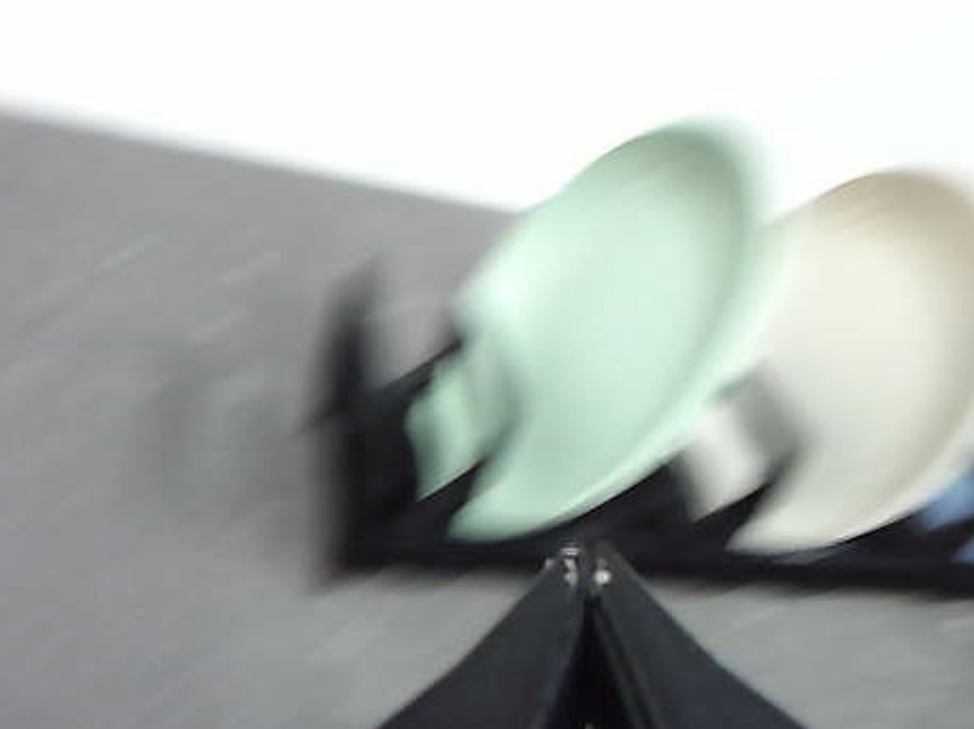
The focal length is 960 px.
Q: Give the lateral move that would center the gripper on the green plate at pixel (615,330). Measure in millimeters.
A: Right by 13 millimeters.
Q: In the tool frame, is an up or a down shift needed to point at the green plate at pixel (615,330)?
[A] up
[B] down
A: B
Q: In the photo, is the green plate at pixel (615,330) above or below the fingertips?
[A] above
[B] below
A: A
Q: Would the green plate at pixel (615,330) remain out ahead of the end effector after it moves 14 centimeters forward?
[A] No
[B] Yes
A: B
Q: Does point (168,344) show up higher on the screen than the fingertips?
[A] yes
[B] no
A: A
